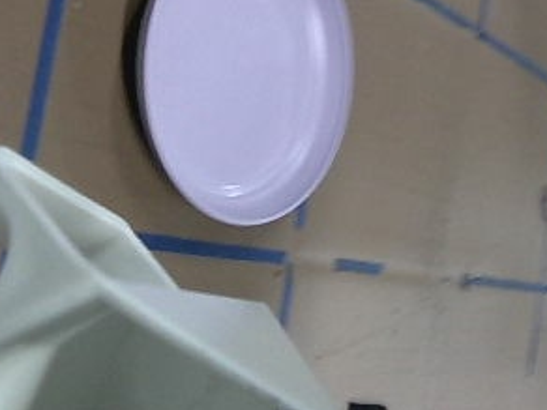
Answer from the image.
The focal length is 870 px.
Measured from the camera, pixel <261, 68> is 572 mm away.
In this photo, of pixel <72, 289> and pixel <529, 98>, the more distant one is pixel <529, 98>.
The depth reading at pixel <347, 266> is 695 mm.
